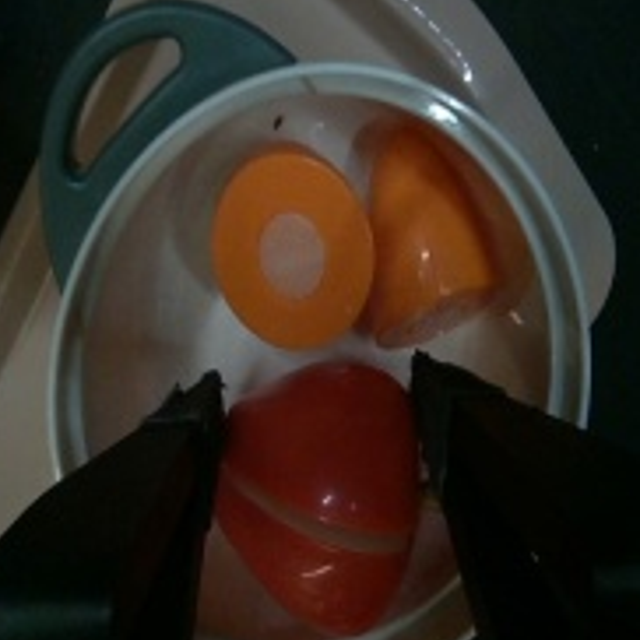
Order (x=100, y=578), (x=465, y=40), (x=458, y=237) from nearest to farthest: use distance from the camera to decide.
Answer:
(x=100, y=578) < (x=458, y=237) < (x=465, y=40)

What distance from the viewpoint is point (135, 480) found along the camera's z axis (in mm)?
90

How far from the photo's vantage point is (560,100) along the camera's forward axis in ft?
0.53

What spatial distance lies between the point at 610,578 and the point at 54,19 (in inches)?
6.05

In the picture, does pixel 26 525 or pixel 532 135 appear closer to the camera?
pixel 26 525

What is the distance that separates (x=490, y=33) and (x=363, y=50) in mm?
34

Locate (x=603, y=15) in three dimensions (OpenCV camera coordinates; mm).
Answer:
(78, -63, 155)

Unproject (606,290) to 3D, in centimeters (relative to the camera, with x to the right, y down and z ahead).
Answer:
(8.5, -0.7, 16.8)

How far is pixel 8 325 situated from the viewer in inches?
6.32

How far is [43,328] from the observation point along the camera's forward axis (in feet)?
0.54

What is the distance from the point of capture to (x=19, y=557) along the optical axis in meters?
0.07

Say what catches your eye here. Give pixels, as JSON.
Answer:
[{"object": "white pot", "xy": [174, 265]}, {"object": "red apple", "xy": [314, 483]}]

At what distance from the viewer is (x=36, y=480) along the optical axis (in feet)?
0.58

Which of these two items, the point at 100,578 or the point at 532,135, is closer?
the point at 100,578

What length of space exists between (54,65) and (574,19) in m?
0.14

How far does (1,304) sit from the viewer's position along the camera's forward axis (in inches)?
6.15

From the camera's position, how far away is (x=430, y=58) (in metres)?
0.15
